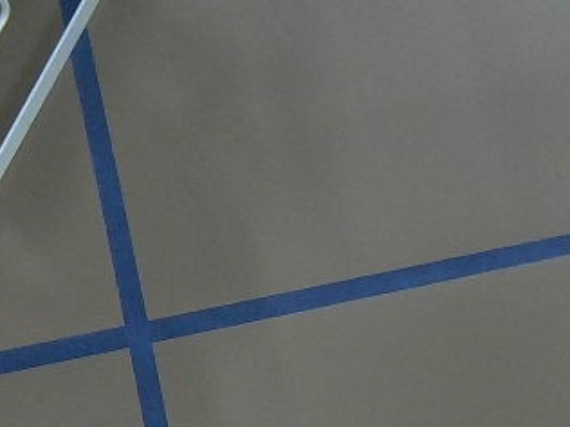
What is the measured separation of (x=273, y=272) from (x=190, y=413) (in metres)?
0.073

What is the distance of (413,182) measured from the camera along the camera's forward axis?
1.289 ft

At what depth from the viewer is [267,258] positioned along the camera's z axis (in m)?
0.384

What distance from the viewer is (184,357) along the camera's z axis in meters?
0.374

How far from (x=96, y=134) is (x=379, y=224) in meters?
0.134

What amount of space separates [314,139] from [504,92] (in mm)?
95

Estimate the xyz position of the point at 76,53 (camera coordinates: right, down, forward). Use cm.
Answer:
(-9.4, -7.2, 40.0)

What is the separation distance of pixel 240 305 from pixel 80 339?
7.1 centimetres

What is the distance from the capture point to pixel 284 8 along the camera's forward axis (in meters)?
0.408

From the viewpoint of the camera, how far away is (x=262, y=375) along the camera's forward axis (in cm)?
37.3

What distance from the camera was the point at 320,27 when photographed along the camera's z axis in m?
0.407

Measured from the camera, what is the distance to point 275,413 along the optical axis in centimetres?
37.0

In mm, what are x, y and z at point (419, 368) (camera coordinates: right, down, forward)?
(61, 71, 375)

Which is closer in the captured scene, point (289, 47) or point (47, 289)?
point (47, 289)

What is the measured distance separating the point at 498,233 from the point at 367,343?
0.082 metres

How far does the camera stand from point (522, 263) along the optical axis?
0.386m

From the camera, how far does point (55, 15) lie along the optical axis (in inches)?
15.88

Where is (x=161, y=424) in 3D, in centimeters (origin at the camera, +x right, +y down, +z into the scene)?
(-5.4, 9.3, 36.8)

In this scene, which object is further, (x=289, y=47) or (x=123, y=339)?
(x=289, y=47)

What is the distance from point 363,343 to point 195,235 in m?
0.090
